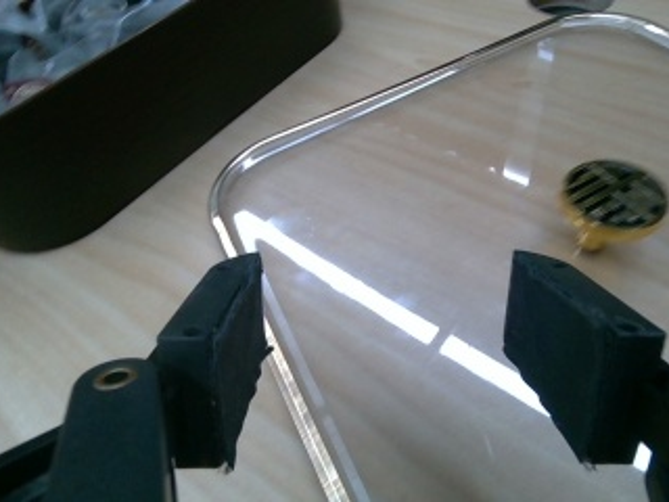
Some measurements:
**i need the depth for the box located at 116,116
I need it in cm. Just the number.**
20

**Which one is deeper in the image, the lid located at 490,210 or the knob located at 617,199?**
lid

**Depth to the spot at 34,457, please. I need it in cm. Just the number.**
6

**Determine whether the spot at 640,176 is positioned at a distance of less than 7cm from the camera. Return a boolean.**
false

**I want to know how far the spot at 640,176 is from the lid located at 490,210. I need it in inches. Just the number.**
2

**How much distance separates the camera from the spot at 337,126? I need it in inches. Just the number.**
9

